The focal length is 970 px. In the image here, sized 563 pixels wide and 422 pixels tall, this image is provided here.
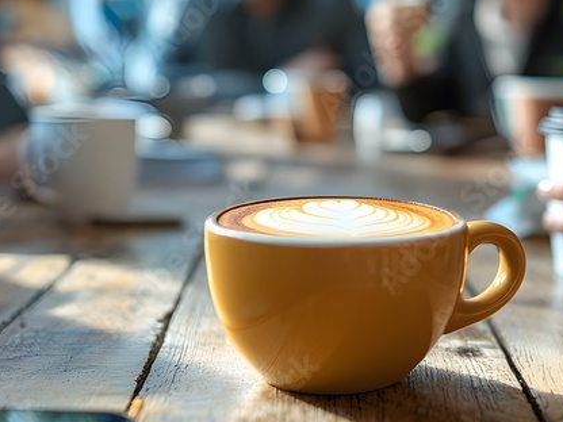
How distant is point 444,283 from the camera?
1.98 feet

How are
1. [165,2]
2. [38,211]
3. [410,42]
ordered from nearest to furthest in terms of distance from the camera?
[38,211] → [410,42] → [165,2]

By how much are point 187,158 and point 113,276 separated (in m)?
0.68

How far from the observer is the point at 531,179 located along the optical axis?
3.79ft

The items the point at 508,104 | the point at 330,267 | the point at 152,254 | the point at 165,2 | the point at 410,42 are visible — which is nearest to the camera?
the point at 330,267

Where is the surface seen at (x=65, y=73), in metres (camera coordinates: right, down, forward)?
(-0.61, -0.39, 2.74)

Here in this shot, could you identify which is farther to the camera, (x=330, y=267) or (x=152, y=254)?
(x=152, y=254)

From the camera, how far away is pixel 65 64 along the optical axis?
3.28 m

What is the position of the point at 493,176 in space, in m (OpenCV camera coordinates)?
(0.35, -0.06, 1.62)

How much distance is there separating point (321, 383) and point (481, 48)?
9.34ft

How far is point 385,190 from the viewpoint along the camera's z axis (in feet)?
4.79

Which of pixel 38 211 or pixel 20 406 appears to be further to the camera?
pixel 38 211

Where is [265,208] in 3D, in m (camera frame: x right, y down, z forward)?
(-0.01, 0.00, 0.67)

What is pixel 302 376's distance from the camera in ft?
2.01

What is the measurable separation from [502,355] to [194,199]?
783mm

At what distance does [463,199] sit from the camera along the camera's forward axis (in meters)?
1.39

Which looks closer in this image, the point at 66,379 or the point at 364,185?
the point at 66,379

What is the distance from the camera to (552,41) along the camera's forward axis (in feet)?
10.3

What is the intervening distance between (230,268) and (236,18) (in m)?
3.61

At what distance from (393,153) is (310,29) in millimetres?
2249

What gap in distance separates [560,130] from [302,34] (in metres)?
3.21

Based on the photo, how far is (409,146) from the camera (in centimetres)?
199

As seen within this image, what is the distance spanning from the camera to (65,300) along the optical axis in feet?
2.88
